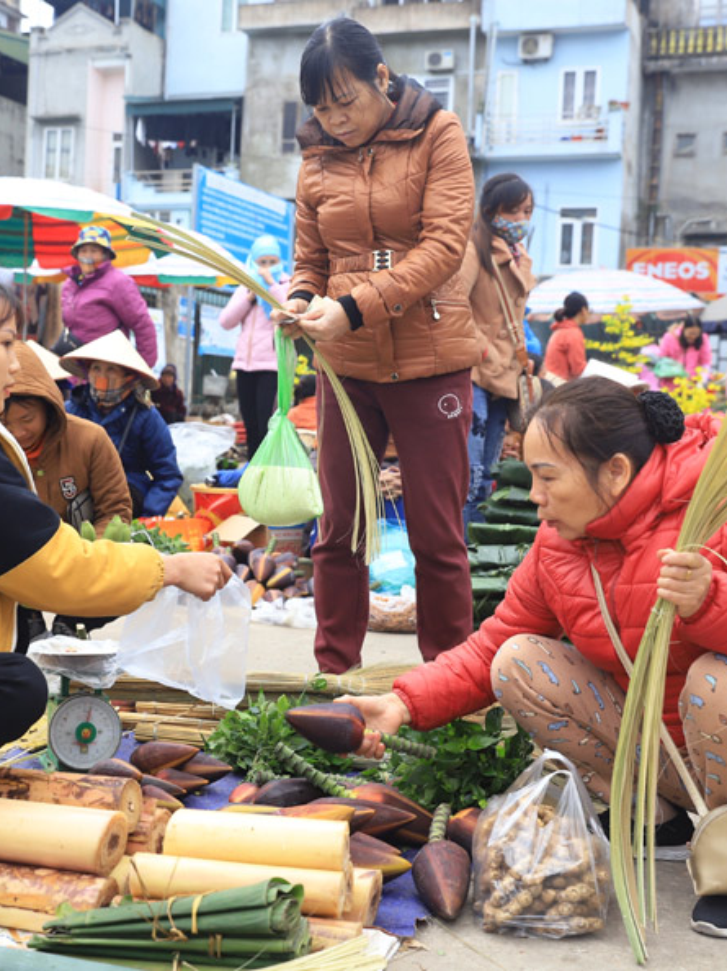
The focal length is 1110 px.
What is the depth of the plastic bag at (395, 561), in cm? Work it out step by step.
Edges: (391, 521), (391, 594)
Actual span: about 35.8 cm
Span in pixels = 594 - 521 = 73 px
Distance from the camera = focal length * actual span / span in pixels = 1110 * 35.8 / 73 = 544.4 cm
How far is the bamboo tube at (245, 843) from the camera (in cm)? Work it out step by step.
Edges: (165, 832), (349, 847)
Actual span: about 33.0 cm
Span in pixels = sqrt((349 - 165)^2 + (847 - 832)^2) = 185 px
Distance from the camera = focal length * actual span / span in pixels = 1110 * 33.0 / 185 = 198.0 cm
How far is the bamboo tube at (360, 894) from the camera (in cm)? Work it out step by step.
Edges: (374, 869), (361, 925)
Actual span: about 10.1 cm
Span in pixels = sqrt((374 - 361)^2 + (925 - 869)^2) = 57 px
Distance from the camera = focal length * actual span / span in pixels = 1110 * 10.1 / 57 = 196.7 cm
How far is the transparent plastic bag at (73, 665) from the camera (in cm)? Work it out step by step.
Edges: (28, 656), (117, 664)
Actual span: about 20.8 cm
Span in pixels = sqrt((117 - 28)^2 + (664 - 656)^2) = 89 px
Distance from the camera = focal length * actual span / span in pixels = 1110 * 20.8 / 89 = 259.4 cm
